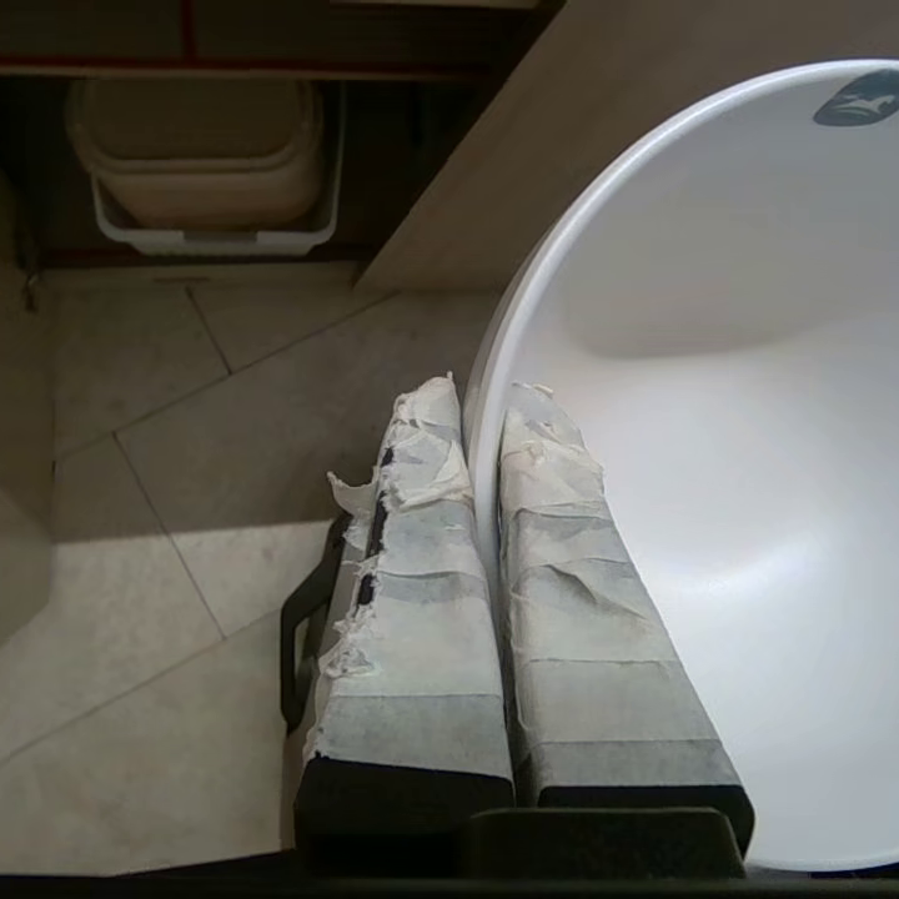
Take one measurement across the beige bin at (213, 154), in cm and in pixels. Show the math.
True span ≈ 22.7 cm
Endpoints: (78, 154), (322, 154)
Apparent span = 322 - 78 = 244 px
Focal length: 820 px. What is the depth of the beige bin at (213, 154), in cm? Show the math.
Depth = focal length * true span / apparent span = 820 * 22.7 / 244 = 76.3 cm
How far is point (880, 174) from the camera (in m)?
0.13
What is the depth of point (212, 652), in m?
1.16
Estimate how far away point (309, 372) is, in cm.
116.4
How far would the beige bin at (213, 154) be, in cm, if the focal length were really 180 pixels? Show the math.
Depth = focal length * true span / apparent span = 180 * 22.7 / 244 = 16.7 cm
